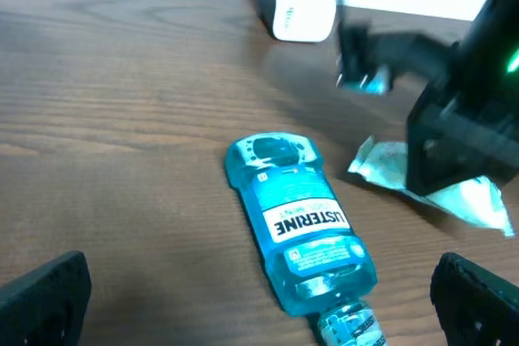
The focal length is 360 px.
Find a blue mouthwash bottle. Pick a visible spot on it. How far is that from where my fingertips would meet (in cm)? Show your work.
Where the fingertips would meet: at (255, 274), depth ≈ 9.5 cm
Blue mouthwash bottle: at (318, 264), depth ≈ 21.2 cm
Forward = object depth - fingertip depth = 21.2 - 9.5 = 11.7 cm
Right of the fingertips ≈ 3.6 cm
Down from the fingertips ≈ 3.5 cm
Total distance = sqrt(forward^2 + right^2 + down^2) = sqrt(11.7^2 + 3.6^2 + 3.5^2) = 12.7 cm
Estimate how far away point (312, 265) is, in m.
0.211
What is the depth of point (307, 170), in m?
0.271
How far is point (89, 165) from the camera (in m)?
0.275
